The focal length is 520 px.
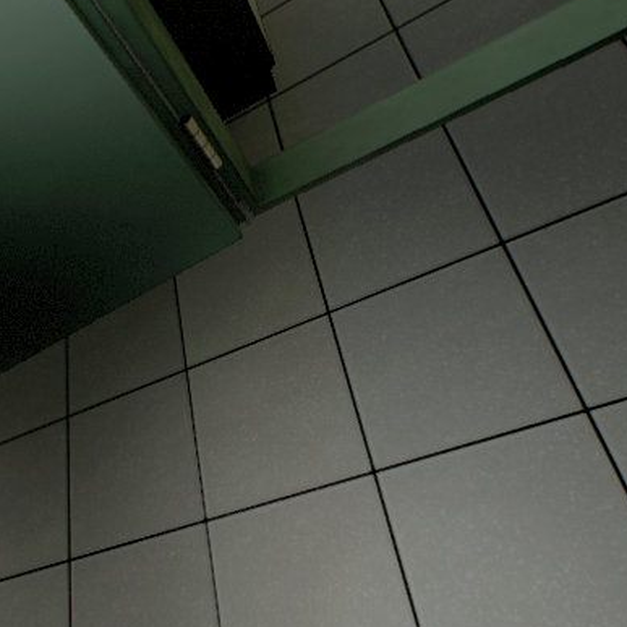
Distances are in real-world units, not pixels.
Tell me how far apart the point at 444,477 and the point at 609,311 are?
0.55 m

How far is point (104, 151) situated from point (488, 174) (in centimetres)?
107

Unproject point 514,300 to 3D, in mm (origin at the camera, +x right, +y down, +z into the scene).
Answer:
(506, -20, 1415)

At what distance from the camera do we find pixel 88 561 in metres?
1.44

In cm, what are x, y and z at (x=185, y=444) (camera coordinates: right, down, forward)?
(-40, 41, 153)

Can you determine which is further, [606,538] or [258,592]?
[258,592]

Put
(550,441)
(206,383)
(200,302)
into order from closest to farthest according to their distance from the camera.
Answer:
(550,441) → (206,383) → (200,302)

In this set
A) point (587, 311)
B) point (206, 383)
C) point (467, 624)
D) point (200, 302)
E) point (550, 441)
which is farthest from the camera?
point (200, 302)

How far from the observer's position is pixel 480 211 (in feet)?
5.17

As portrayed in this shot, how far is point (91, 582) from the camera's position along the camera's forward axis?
140cm

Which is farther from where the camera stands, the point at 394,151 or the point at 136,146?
the point at 394,151

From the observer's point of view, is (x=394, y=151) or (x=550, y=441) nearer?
(x=550, y=441)

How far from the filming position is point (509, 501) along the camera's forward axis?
1182mm

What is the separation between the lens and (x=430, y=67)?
191 cm

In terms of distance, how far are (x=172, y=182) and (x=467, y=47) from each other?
107 cm

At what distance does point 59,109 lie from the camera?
127 cm

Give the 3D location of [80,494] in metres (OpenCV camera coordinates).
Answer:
(-0.77, 0.60, 1.57)

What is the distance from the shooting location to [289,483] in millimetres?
1363

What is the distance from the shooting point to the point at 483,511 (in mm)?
1188

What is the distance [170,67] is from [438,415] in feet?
3.67

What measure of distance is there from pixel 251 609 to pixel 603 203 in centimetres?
138

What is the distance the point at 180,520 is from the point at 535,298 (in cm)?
113

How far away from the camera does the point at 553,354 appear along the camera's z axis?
4.32 ft
